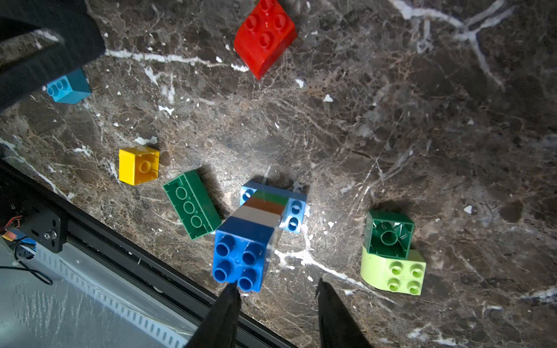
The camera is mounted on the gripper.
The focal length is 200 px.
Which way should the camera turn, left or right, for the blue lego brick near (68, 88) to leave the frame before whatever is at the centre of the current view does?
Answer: right
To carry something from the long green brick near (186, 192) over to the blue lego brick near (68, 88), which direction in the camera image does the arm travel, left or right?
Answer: left
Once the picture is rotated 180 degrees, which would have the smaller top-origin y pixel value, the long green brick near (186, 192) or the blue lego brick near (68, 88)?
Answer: the long green brick
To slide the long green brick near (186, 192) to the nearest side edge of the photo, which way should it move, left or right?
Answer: left
